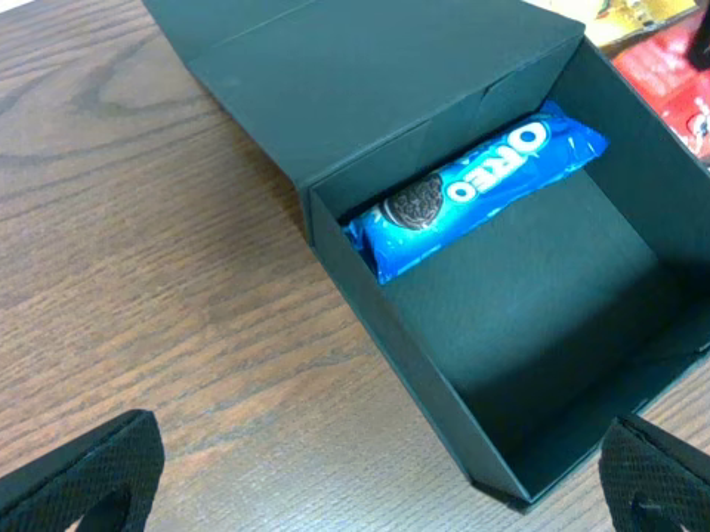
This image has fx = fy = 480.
1. What would it take, sideways and vertically, for the arm to point at the red packet at (704,101)?
Go 9.0 in to the right and 1.2 in up.
2. What would it take, sideways and vertically, for the arm to point at the blue Oreo packet at (549,145)?
Go 4.3 in to the right and 0.3 in up.
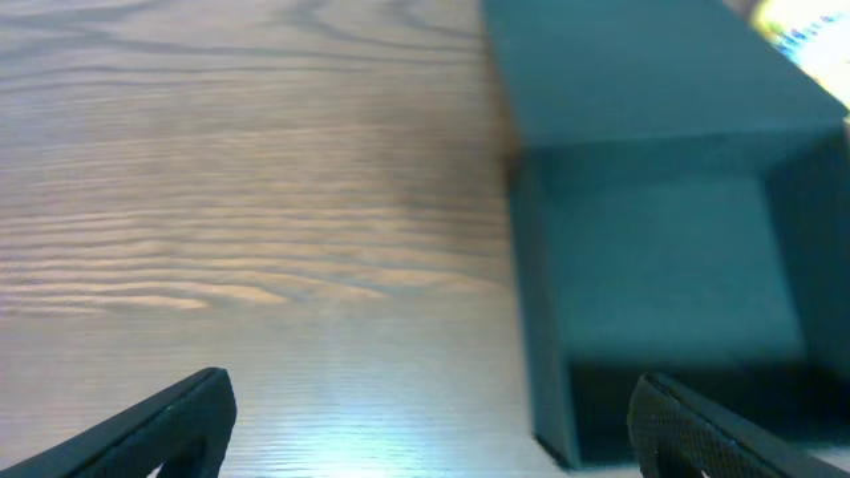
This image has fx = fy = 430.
3. What would it take, sideways and vertically, for the arm to point at the yellow bag at (804,25)?
Go 10.6 in to the right and 2.9 in up.
